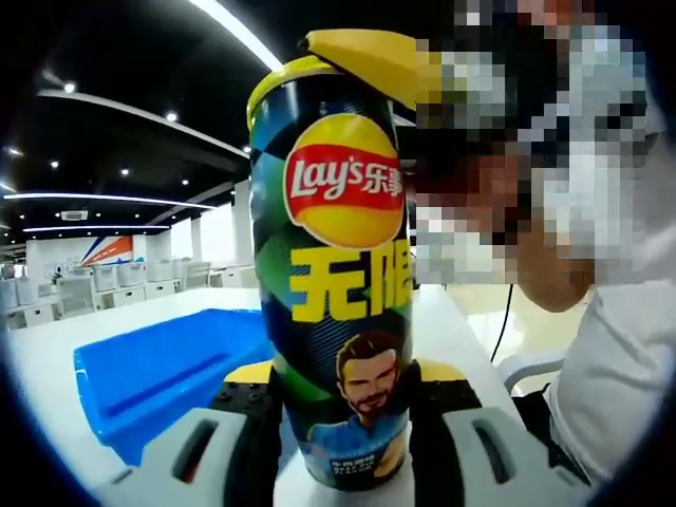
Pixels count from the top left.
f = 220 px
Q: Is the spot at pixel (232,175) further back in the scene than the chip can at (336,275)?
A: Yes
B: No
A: A
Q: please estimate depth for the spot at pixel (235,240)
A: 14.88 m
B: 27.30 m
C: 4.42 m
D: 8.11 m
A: C
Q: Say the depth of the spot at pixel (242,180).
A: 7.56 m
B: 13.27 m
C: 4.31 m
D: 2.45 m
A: C
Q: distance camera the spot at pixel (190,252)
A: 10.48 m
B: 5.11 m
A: B
